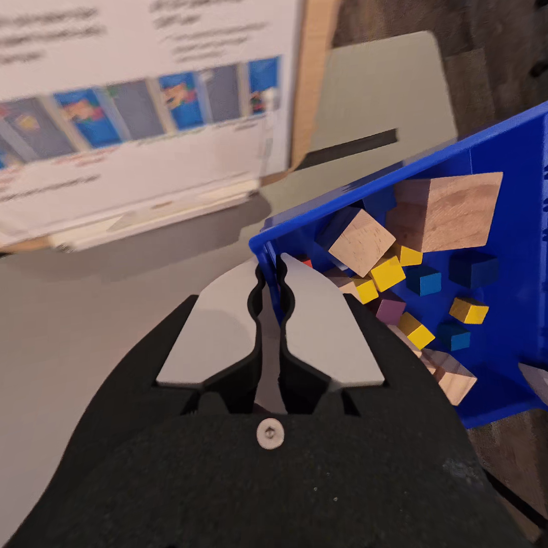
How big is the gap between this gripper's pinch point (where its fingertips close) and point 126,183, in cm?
16.2

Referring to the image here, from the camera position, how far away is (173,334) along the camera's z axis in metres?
0.077

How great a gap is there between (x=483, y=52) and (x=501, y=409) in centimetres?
192.7

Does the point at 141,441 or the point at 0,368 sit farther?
the point at 0,368

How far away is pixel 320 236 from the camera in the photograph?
0.201m

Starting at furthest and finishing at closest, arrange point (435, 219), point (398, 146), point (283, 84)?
1. point (398, 146)
2. point (283, 84)
3. point (435, 219)

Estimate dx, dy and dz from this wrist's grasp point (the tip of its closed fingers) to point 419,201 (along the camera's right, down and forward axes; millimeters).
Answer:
(107, -43, 23)

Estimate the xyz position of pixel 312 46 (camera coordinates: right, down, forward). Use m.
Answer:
(0.030, -0.175, 0.177)

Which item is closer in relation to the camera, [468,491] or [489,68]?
[468,491]

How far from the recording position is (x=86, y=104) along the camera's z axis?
0.154 metres

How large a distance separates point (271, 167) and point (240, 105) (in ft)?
0.232

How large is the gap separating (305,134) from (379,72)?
0.326 metres

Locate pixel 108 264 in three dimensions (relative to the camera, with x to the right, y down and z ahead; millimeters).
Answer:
(-251, -14, 348)

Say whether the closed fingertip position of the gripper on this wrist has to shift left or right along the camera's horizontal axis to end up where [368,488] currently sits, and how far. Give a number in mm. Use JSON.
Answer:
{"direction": "right", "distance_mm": 19}

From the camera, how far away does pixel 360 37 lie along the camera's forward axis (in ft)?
3.667

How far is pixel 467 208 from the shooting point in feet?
0.530

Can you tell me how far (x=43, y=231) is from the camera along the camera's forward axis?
213 millimetres

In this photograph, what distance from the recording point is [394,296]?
21.7 cm

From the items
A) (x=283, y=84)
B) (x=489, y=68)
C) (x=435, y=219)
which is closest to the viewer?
(x=435, y=219)

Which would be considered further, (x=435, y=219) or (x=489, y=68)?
(x=489, y=68)

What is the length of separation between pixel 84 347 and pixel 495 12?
2332mm

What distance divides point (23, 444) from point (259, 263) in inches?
19.30

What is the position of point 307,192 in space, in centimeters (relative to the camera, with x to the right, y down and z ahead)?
(5.9, -14.3, 40.4)

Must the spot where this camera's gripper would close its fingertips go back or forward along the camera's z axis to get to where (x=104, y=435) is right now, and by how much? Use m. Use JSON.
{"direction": "back", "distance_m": 0.091}

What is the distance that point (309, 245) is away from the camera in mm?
210

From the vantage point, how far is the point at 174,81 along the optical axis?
0.162 meters

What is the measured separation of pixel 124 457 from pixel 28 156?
0.225 metres
